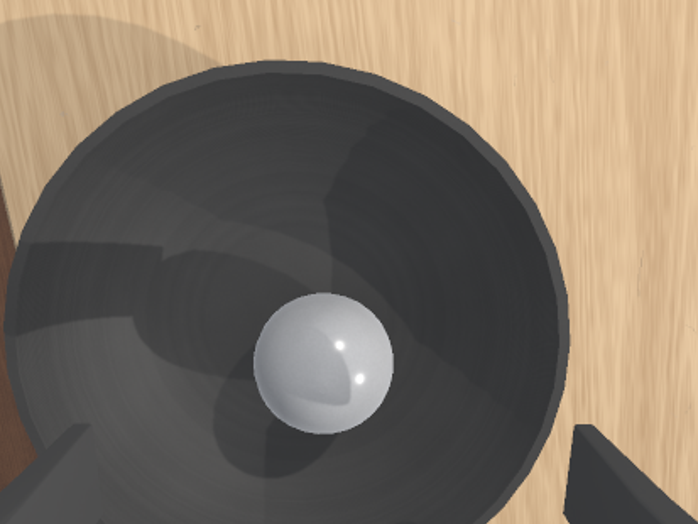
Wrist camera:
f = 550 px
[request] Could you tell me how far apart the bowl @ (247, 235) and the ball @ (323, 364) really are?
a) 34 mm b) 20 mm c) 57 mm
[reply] c) 57 mm
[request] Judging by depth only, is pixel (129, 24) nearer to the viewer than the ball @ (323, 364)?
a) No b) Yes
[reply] a) No
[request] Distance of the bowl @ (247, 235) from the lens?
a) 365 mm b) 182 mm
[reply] b) 182 mm
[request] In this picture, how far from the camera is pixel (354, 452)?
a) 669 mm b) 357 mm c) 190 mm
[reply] c) 190 mm
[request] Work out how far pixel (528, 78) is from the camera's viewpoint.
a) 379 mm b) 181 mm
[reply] b) 181 mm
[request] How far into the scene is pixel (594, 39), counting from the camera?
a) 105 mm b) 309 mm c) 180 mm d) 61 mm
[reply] c) 180 mm
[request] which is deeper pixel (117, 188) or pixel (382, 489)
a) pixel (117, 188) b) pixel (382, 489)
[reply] b) pixel (382, 489)
